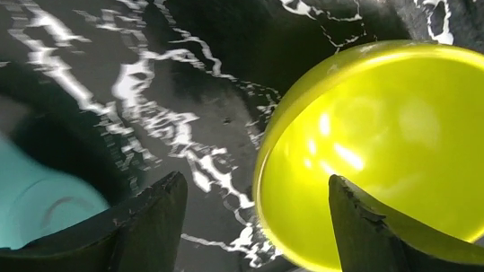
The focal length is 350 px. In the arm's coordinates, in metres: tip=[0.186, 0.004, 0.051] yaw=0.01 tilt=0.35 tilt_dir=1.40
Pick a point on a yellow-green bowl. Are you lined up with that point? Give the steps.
Yellow-green bowl: at (406, 142)
Going straight down, the gripper lands at: (259, 182)
Gap right in the image ≈ 0.075 m
Gap up in the image ≈ 0.002 m
Image right, in the arm's axes = (cos(yaw), sin(yaw)) = (cos(0.01), sin(0.01)) = (1.000, 0.010)
Image up, in the arm's axes = (-sin(yaw), cos(yaw)) = (-0.010, 1.000)
Move = gap right · image right + gap up · image up = 0.075 · (1.000, 0.010) + 0.002 · (-0.010, 1.000) = (0.075, 0.003) m
Goal = tip + move = (0.186, 0.004) + (0.075, 0.003) = (0.261, 0.007) m
Length of the move = √(0.075² + 0.003²) = 0.075 m
Lined up (within 0.02 m)? 0.075 ≥ 0.02, so no
